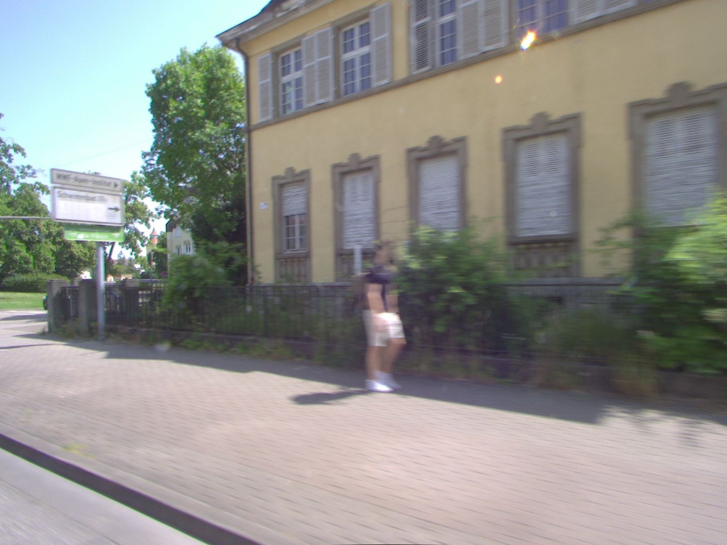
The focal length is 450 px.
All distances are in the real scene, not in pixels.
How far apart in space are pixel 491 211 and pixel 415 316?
3.86 meters

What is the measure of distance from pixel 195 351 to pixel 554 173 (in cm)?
804

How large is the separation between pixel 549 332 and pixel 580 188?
12.5 ft

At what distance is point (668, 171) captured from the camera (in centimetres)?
786

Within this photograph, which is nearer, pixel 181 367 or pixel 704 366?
pixel 704 366

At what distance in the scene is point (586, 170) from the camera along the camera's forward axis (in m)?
8.53

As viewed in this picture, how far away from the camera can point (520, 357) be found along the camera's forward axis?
19.3ft

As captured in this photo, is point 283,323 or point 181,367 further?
point 283,323

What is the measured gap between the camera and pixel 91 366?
779 cm

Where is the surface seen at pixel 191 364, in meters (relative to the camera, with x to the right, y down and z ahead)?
(-2.91, 1.49, 7.69)

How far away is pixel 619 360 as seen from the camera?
4.96 meters

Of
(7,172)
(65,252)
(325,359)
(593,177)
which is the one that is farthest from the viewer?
(65,252)

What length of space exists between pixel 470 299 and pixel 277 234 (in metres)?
8.88

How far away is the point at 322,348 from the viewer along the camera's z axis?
292 inches

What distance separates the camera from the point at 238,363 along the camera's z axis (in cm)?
767

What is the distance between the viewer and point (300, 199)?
43.9 feet

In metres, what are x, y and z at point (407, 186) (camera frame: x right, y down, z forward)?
(1.08, -2.02, 10.94)

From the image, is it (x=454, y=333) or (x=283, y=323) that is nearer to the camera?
(x=454, y=333)

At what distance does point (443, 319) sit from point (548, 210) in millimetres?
4279

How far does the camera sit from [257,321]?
883 cm

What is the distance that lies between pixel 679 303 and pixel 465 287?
2.54m

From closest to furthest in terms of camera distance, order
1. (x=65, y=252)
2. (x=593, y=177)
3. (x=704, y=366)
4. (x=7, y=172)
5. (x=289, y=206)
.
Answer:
(x=704, y=366) < (x=593, y=177) < (x=289, y=206) < (x=7, y=172) < (x=65, y=252)

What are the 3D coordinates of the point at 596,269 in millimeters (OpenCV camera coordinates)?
(4510, -62, 8401)
